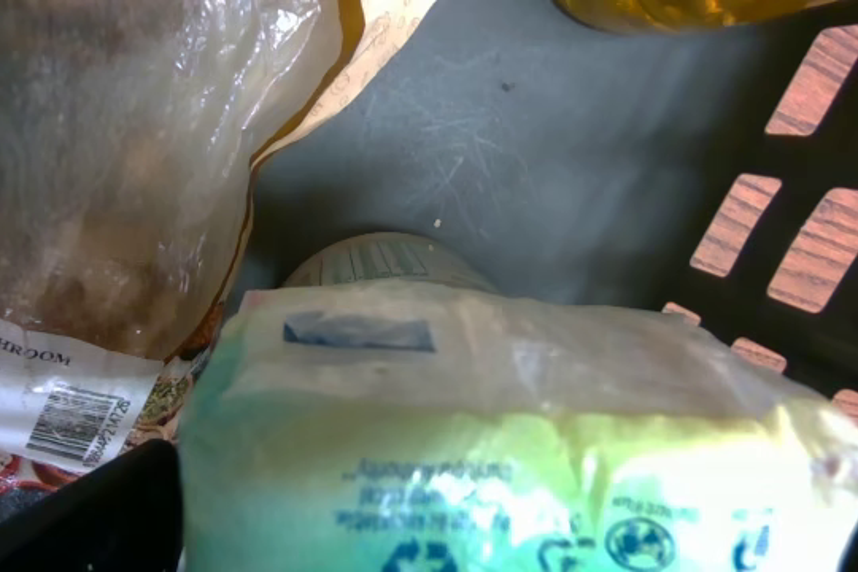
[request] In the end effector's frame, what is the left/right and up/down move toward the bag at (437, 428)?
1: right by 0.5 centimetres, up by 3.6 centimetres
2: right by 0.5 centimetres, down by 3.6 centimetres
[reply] 1: right by 0.5 centimetres, up by 3.6 centimetres
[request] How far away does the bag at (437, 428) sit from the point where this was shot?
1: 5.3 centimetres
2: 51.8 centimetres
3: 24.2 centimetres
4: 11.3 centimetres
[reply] 1: 5.3 centimetres
